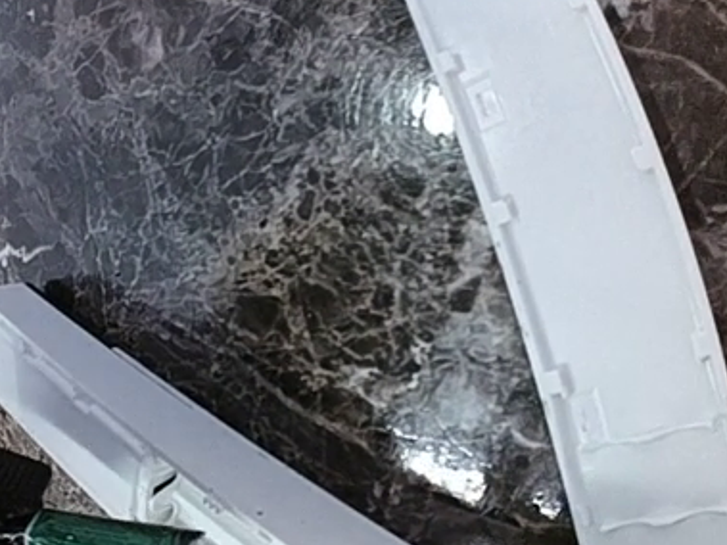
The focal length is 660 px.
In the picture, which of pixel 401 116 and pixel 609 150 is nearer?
pixel 609 150

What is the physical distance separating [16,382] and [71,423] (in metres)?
0.031

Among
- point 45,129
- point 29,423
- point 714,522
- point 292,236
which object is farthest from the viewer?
point 45,129

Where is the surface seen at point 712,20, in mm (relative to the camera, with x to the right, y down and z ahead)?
(50, -37, 81)

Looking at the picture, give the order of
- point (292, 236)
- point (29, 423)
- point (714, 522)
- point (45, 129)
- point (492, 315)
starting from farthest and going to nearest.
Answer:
point (45, 129) → point (29, 423) → point (292, 236) → point (492, 315) → point (714, 522)

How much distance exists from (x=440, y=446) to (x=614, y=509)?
0.034 meters

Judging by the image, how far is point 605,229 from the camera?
0.301ft

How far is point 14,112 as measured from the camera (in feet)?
0.640

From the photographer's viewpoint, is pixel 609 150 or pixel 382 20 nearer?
pixel 609 150

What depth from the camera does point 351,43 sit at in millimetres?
117

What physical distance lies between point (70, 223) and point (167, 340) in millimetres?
54

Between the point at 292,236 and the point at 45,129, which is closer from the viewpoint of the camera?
the point at 292,236

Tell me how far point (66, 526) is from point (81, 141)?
109 millimetres

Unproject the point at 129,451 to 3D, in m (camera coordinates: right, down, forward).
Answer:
(-0.050, 0.038, 0.131)

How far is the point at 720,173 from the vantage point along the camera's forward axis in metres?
0.083

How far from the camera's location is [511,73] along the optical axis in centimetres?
9.8

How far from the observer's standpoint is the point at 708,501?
0.275 ft

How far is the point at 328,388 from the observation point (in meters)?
0.127

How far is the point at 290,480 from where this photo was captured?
0.127 meters

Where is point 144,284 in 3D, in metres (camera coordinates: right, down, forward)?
(-0.054, 0.003, 0.158)

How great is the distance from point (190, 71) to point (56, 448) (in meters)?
0.098

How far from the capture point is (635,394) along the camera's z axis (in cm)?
9.0
